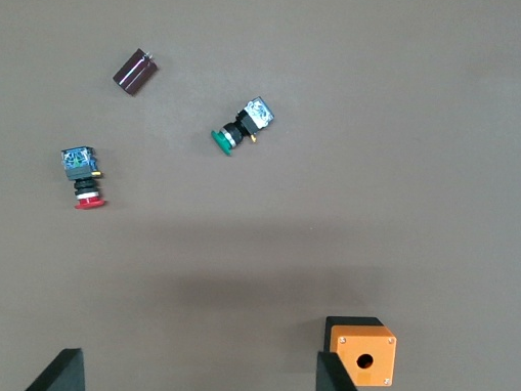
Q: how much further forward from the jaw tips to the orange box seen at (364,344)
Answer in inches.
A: 13.0 in
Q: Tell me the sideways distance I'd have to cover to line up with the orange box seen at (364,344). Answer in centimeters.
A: Right: 18.9 cm
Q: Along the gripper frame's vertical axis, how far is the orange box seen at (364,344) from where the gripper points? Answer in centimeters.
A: Down: 14.7 cm
